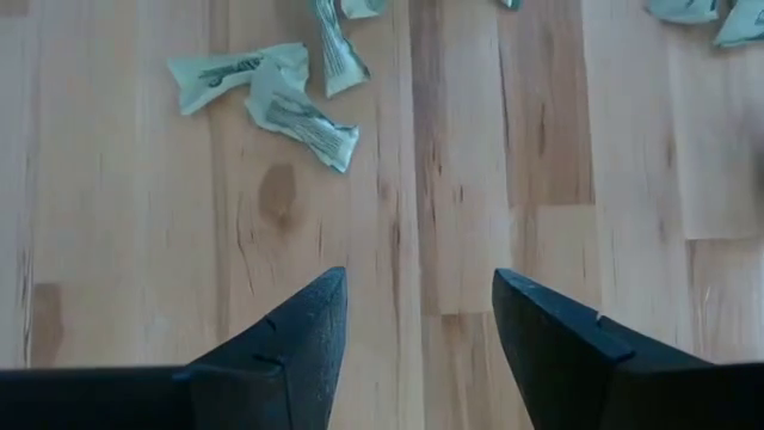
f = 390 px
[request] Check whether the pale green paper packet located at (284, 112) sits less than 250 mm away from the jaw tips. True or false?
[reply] True.
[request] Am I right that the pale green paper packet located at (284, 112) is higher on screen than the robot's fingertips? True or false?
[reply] True.
